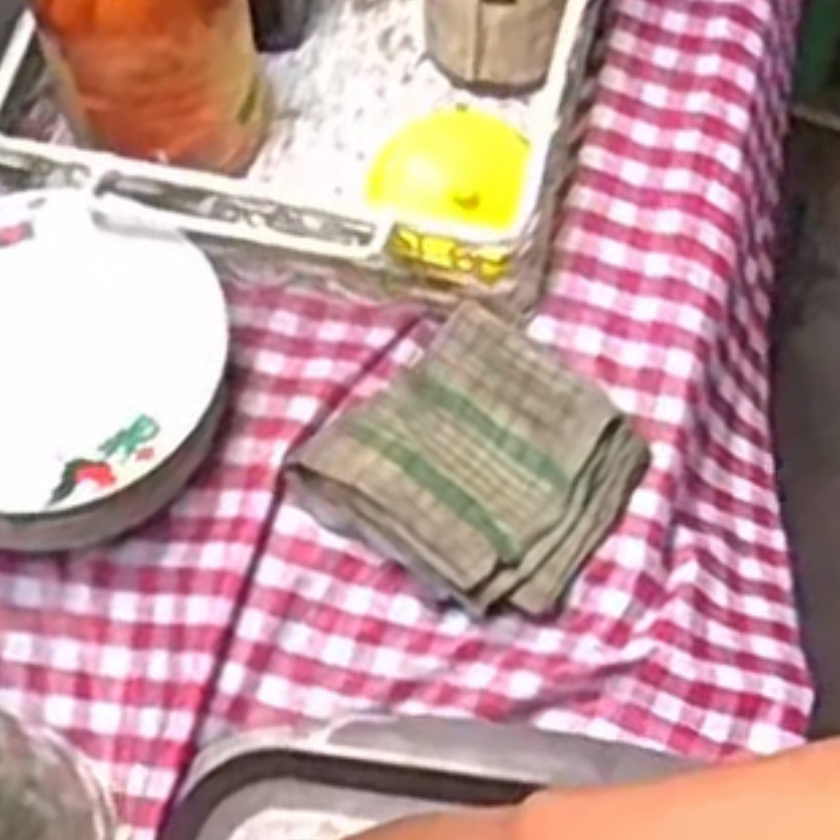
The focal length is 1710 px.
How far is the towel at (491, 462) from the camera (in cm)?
75.9
